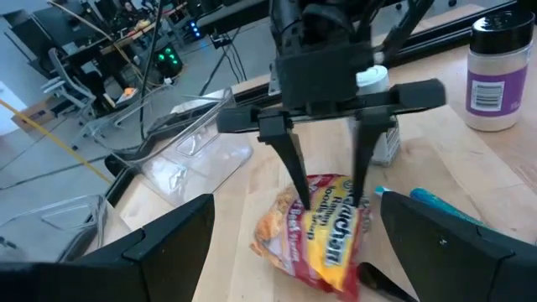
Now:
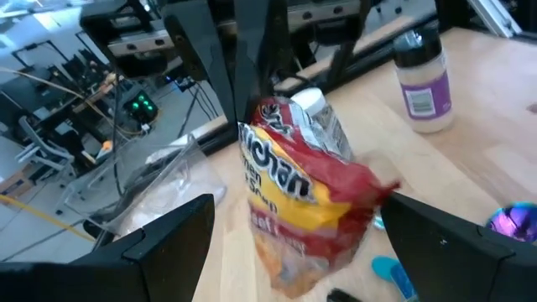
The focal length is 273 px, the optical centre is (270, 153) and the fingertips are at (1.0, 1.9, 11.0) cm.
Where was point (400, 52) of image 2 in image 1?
[481, 36]
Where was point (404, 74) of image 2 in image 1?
[477, 61]
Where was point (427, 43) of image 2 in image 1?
[515, 30]
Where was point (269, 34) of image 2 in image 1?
out of view
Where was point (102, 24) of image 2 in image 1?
out of view
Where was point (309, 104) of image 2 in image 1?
[370, 81]
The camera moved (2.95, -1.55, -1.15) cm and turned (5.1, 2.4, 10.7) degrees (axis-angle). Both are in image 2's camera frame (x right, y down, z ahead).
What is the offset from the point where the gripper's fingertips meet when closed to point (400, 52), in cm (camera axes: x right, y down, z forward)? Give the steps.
Match in image 1: (481, 36)
Lens distortion: small
Corrected for the turn = (481, 36) rotated by (-5.1, -2.4, -10.7) degrees = (435, 33)
Parallax in x = 435 − 400 = 35 px
Pixels from centre = 435 − 270 = 165 px
Depth = (focal length × move right − pixels from centre × move ahead) ÷ parallax = (273 × 2.95 − 165 × (-1.15)) ÷ 35 = (805.35 − (-189.75)) ÷ 35 = 995.1 ÷ 35 = 28.4 cm
Right of the camera ≈ 13.7 cm
Down from the camera ≈ -10.7 cm
From the fingertips = (right, down, depth) − fingertips = (13.7, -10.7, 28.4) − (1.0, 1.9, 11.0) = (12.7, -12.6, 17.4) cm
Between the fingers? no
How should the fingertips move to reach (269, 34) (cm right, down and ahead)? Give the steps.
Match in image 1: out of view, so can't triangulate
Depth by eye ≈ 16.7 cm
Right of the camera = (x − centre x) × depth ÷ focal length = (269 − 270) × 16.7 ÷ 273 = -0.1 cm
Down from the camera = (y − centre y) × depth ÷ focal length = (34 − 153) × 16.7 ÷ 273 = -7.3 cm
From the fingertips = (right, down, depth) − fingertips = (-0.1, -7.3, 16.7) − (1.0, 1.9, 11.0) = (-1.1, -9.2, 5.7) cm
Between the fingers? no
